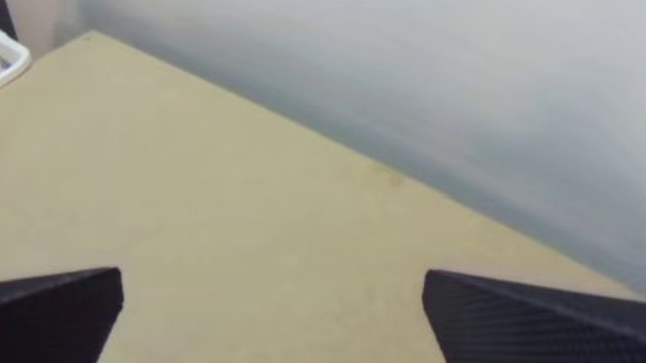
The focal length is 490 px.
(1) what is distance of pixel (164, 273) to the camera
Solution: The depth is 439 millimeters.
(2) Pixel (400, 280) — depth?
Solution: About 450 millimeters from the camera.
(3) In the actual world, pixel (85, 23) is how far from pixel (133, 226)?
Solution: I get 815 millimeters.
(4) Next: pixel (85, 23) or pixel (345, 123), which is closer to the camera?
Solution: It's pixel (345, 123).
